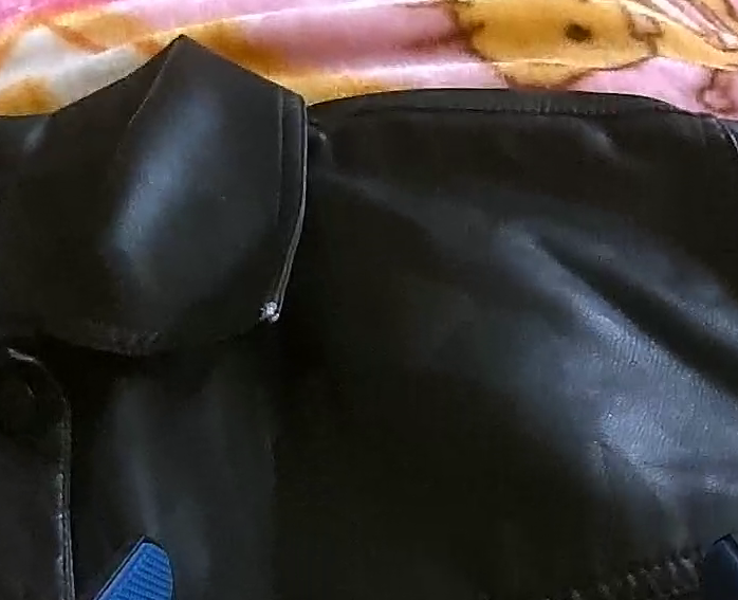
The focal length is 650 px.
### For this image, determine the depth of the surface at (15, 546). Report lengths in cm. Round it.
roughly 14 centimetres

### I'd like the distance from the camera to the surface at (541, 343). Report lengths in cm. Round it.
roughly 15 centimetres

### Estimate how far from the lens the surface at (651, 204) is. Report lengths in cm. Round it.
roughly 17 centimetres

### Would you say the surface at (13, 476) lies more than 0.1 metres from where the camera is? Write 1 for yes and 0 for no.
1

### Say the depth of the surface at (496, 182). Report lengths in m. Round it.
roughly 0.19 metres

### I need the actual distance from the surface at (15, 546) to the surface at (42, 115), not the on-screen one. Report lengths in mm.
roughly 194 millimetres

